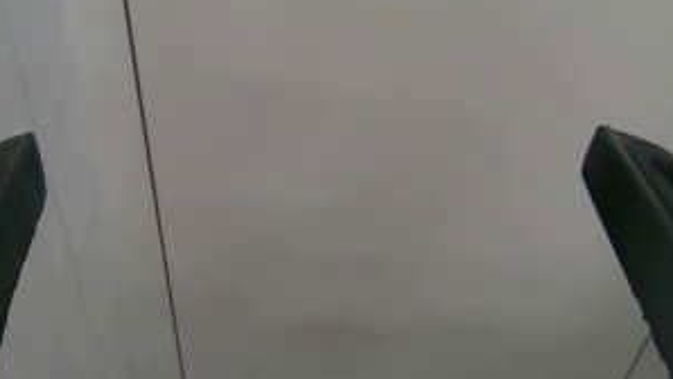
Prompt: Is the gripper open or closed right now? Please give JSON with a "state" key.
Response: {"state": "open"}

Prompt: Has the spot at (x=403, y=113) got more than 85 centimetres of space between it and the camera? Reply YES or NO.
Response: NO.

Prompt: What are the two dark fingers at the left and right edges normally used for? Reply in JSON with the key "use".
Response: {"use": "gripping and holding objects"}

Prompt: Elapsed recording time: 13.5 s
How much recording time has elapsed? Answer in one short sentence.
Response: The elapsed recording time is 13.5 seconds.

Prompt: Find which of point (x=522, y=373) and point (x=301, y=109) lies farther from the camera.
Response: point (x=522, y=373)

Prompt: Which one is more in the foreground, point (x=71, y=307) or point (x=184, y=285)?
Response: point (x=71, y=307)

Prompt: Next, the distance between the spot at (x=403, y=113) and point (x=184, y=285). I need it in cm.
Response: 22.8

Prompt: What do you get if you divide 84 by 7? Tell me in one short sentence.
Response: Dividing 84 by 7 gives 12.

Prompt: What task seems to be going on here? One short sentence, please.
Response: No clear task can be made out, as the gripper is just facing a plain pale surface with nothing in its grasp.

